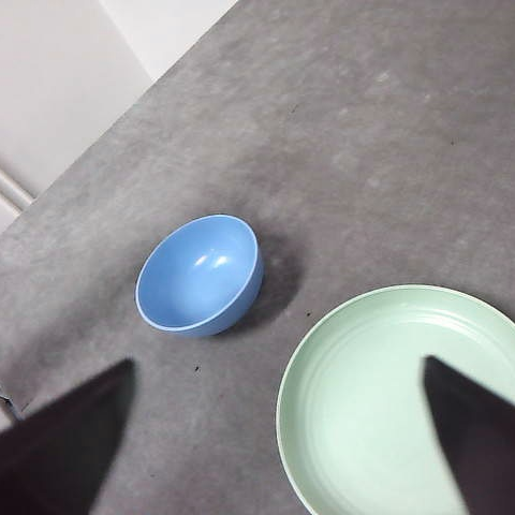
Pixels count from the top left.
tool tip to the green plate @ <411, 401>, distance please
a) 19 centimetres b) 28 centimetres
b)
Is the blue bowl @ <199, 274> left or right of the gripper, and by how much?
a) 9 centimetres to the right b) 9 centimetres to the left
b)
What's the range from the camera to the blue bowl @ <199, 274>?
a) 28 centimetres b) 53 centimetres
b)
